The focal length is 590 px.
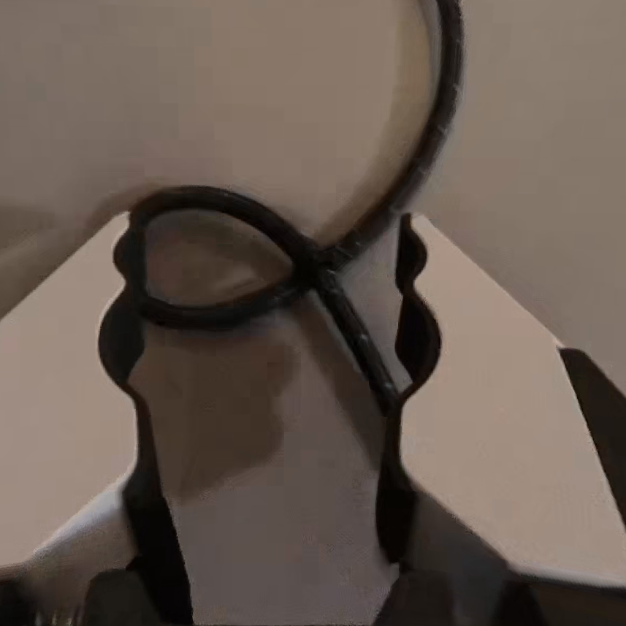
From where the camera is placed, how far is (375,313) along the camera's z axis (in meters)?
0.173

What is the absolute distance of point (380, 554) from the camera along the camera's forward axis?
162 mm

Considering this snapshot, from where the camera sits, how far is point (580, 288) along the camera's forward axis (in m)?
0.175

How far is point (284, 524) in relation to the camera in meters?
0.163
